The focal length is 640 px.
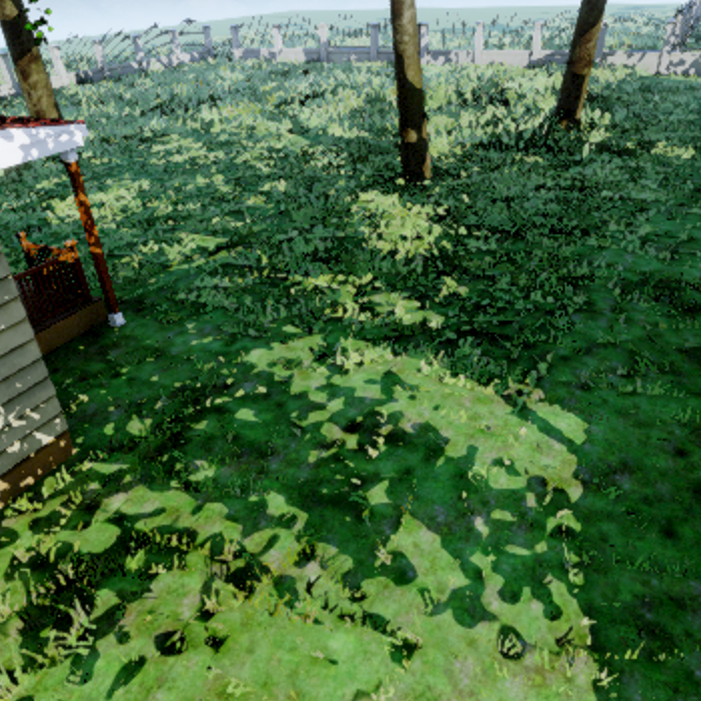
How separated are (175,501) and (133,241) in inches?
356

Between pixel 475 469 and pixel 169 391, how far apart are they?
4.50m

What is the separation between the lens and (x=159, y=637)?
559 centimetres

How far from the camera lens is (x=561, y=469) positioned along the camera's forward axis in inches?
285

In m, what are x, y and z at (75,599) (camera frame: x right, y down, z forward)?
(-2.48, 2.26, 5.72)

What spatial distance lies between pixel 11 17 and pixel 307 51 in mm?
21382

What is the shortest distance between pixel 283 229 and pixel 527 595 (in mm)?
11003

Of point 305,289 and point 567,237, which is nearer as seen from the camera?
point 305,289

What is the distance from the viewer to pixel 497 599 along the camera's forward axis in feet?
18.7

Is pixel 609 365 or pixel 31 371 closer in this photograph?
pixel 31 371

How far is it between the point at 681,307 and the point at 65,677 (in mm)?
10135

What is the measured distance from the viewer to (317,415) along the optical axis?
27.7ft

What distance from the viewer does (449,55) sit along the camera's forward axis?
37.4m

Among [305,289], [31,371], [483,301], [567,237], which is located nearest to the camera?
[31,371]

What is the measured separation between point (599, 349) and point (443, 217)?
6.26 metres

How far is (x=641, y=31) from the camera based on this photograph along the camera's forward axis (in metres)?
49.3

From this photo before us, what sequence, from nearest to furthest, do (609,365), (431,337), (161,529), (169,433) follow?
1. (161,529)
2. (169,433)
3. (609,365)
4. (431,337)

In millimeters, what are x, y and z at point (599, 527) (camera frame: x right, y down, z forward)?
(2581, 1838, 6413)

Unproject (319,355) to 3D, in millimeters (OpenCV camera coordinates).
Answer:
(-453, 102, 9751)

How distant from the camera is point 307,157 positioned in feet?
67.6

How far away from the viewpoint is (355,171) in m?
19.1

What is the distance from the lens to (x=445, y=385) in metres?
8.91
